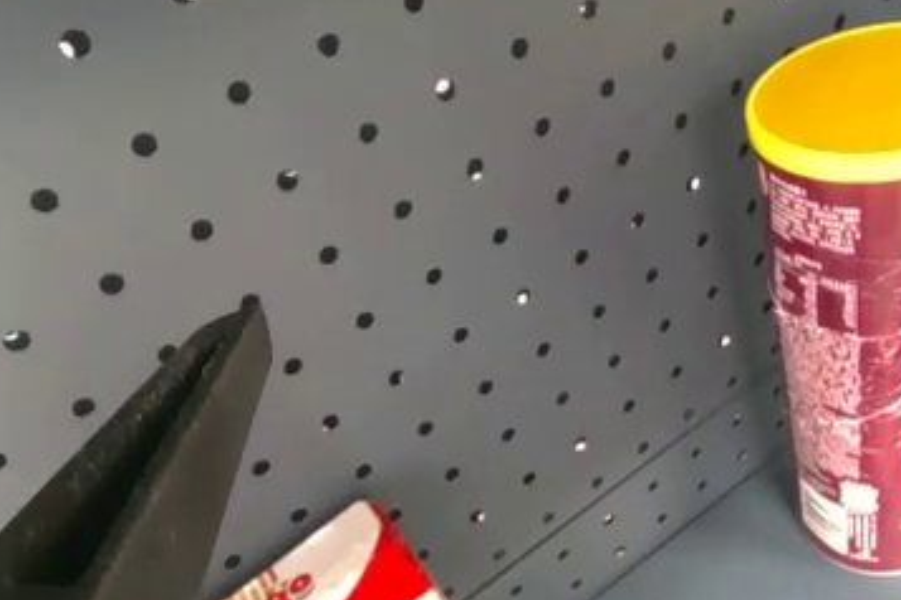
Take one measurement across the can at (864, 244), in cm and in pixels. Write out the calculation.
True size ≈ 20.9 cm
Edge pixels: (820, 549), (896, 23)
Size in pixels = √((896 - 820)² + (549 - 23)²) = 531 px
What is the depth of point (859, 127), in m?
0.259
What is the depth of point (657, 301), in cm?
32.5
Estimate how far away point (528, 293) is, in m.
0.290
